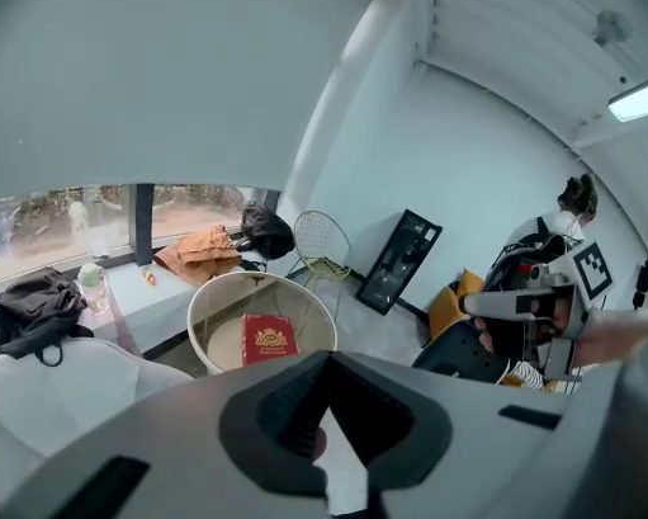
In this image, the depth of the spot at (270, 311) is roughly 1.0 meters.
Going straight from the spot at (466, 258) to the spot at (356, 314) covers 1.4 meters.
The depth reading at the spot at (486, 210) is 1.7 meters.
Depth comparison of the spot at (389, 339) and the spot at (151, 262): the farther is the spot at (389, 339).
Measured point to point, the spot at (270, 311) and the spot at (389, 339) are 1.2 meters apart.
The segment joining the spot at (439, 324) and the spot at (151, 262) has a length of 2.3 meters.
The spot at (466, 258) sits 1.9 meters from the camera.
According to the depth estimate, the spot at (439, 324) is 1.7 meters from the camera.
